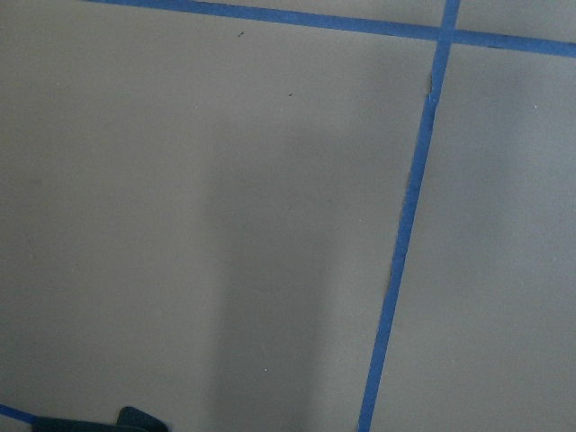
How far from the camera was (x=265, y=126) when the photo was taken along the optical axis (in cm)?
34.3

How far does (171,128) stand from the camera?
0.358 meters

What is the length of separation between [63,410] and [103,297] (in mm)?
121

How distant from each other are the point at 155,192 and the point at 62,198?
92mm

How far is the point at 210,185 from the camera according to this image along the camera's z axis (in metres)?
0.355

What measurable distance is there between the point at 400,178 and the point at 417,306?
0.334ft

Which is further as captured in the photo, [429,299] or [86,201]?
[86,201]

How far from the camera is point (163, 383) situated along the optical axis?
0.373 meters

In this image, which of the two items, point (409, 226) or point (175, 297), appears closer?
point (409, 226)

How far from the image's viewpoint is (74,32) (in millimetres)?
370

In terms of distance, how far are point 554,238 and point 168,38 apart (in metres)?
0.347

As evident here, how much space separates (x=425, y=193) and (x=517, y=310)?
4.44 inches

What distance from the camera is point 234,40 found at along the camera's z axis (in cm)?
34.4

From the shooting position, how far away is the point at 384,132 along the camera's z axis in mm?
326

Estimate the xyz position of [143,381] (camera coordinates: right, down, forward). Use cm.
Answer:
(-13.2, 15.1, 37.6)

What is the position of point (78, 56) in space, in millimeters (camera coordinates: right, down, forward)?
(-188, -141, 370)

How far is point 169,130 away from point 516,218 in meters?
0.287

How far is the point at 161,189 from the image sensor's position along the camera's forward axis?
363mm

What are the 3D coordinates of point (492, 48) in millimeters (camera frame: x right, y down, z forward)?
(151, -124, 309)

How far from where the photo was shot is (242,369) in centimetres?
35.9

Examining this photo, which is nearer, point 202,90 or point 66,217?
point 202,90
